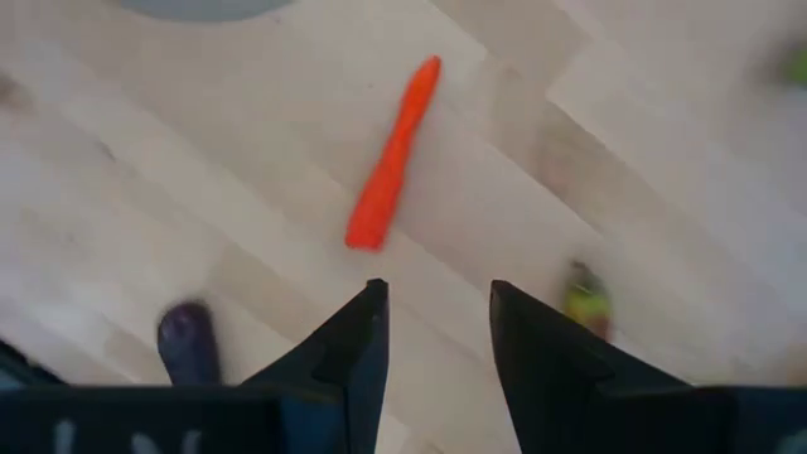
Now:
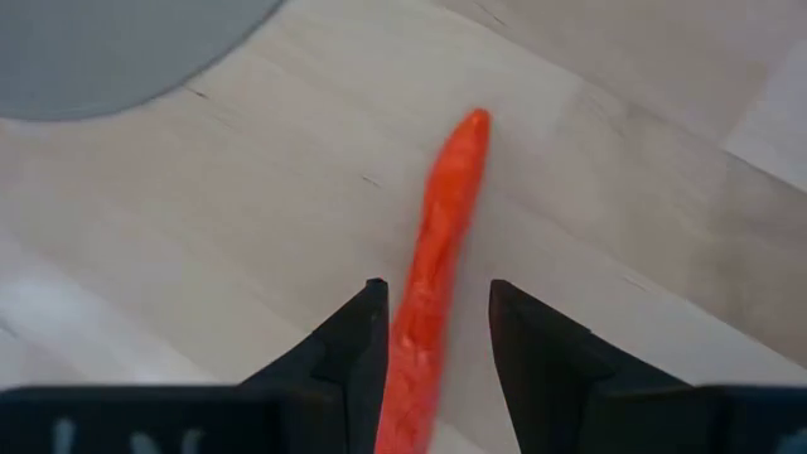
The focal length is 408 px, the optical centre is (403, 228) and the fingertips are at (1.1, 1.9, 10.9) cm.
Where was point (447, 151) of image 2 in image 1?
[417, 75]
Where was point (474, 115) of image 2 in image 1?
[433, 58]
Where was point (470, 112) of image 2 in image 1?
[431, 56]
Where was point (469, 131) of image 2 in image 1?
[429, 66]
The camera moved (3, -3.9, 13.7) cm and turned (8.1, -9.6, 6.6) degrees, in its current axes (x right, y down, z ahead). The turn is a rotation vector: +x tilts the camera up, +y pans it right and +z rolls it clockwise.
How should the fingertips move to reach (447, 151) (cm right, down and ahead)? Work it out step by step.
Same point in image 1: (417, 75)
Lens distortion: small
With the camera's turn undone = (417, 75) rotated by (-8.1, 9.6, -6.6) degrees = (470, 132)
Shift in x = 470 - 447 = 23 px
Pixels from centre = 470 - 403 = 67 px
Depth = (focal length * move right - pixels from centre * move ahead) / shift = (408 * 3 - 67 * 13.7) / 23 = (1224 - 917.9) / 23 = 306.1 / 23 = 13.3 cm
Right of the camera = (x - centre x) * depth / focal length = (447 - 403) * 13.3 / 408 = 1.4 cm
Down from the camera = (y - centre y) * depth / focal length = (151 - 228) * 13.3 / 408 = -2.5 cm
Offset = (right, down, depth) - fingertips = (1.4, -2.5, 13.3) - (1.1, 1.9, 10.9) = (0.3, -4.4, 2.4) cm
Would the fingertips close on that exact spot? no
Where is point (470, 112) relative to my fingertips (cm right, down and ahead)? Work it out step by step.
Same point in image 1: (431, 56)
Lens distortion: small, but there's too little parallax to triangulate reliably
Estimated depth ≈ 13.8 cm
Right of the camera = (x - centre x) * depth / focal length = (470 - 403) * 13.8 / 408 = 2.3 cm
Down from the camera = (y - centre y) * depth / focal length = (112 - 228) * 13.8 / 408 = -3.9 cm
Offset = (right, down, depth) - fingertips = (2.3, -3.9, 13.8) - (1.1, 1.9, 10.9) = (1.2, -5.8, 2.9) cm
Would the fingertips close on that exact spot? no
